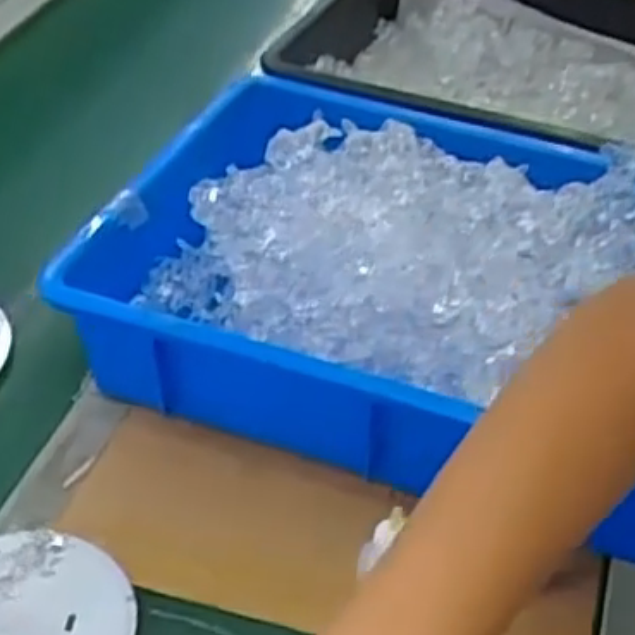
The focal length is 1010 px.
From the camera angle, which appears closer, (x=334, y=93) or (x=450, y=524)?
(x=450, y=524)

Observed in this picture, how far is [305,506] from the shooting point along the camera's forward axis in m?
0.573

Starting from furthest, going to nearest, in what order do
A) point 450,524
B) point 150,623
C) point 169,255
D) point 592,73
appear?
point 592,73, point 169,255, point 150,623, point 450,524

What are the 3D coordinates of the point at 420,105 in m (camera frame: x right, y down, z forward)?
(0.073, -0.148, 0.714)

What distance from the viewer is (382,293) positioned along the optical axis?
1.943 feet

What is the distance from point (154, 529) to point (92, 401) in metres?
0.104

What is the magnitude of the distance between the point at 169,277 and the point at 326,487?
0.584 feet

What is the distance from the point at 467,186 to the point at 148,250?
0.206m

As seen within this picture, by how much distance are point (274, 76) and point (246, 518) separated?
1.085ft

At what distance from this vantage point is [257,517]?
57.5 cm

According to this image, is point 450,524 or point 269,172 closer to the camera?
point 450,524

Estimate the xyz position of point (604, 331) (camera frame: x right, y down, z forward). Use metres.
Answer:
(0.106, 0.005, 0.366)

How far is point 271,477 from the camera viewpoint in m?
0.585

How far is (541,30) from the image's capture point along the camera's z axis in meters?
0.891

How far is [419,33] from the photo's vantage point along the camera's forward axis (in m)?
0.909

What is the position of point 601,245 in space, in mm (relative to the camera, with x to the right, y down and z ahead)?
(173, -44, 609)

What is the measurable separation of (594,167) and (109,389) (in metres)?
0.344

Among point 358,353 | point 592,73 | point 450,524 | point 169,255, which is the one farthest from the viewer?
point 592,73

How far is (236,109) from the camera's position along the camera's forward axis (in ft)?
2.315

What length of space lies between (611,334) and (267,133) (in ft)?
1.291

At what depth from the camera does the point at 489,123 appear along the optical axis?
70.2cm

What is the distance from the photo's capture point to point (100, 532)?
22.80 inches
